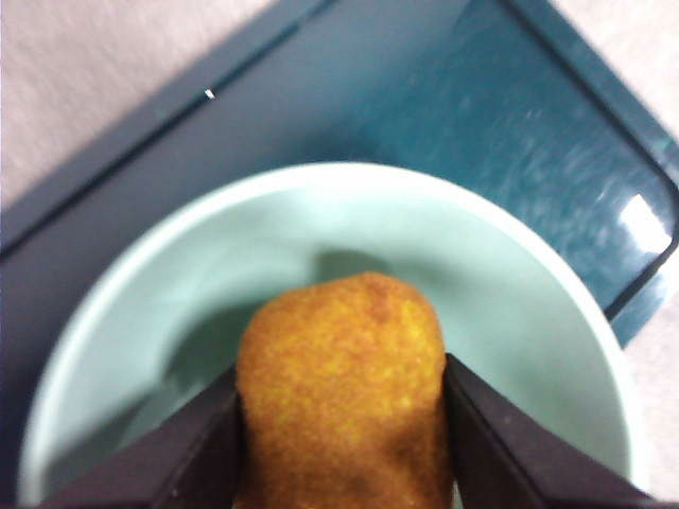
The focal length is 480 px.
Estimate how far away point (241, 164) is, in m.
0.157
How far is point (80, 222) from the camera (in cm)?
14.8
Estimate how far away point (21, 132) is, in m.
0.153
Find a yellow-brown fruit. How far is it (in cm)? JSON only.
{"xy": [341, 392], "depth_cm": 9.1}
